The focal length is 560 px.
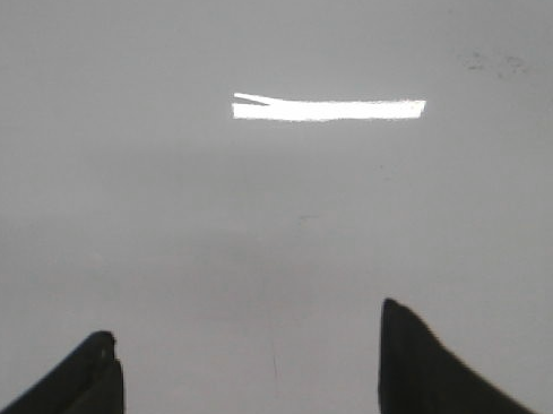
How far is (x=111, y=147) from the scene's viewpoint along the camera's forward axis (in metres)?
0.339

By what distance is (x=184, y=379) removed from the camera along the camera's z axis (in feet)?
1.145

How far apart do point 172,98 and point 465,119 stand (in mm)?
173

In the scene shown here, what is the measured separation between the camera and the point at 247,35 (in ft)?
1.095

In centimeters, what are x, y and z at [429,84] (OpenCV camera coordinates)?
(8.9, -7.1, 33.4)

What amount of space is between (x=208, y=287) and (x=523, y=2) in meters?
0.247

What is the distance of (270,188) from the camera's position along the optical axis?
336 millimetres

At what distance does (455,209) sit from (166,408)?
215mm

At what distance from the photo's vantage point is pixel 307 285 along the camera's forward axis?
338 mm

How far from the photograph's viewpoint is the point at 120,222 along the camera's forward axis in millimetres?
343

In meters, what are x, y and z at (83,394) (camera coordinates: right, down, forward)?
(-0.031, 0.030, 0.089)

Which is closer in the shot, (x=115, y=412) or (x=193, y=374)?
(x=115, y=412)

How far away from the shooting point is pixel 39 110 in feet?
1.111

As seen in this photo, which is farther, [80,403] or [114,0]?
[114,0]

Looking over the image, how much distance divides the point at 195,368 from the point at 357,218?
13.8cm

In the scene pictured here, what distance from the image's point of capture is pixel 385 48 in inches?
13.11

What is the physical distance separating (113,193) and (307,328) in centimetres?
14.5

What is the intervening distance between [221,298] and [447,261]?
0.137 m

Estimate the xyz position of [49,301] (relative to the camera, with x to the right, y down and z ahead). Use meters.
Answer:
(-0.146, 0.061, 0.350)

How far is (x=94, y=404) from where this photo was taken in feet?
0.308

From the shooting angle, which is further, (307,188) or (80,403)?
(307,188)
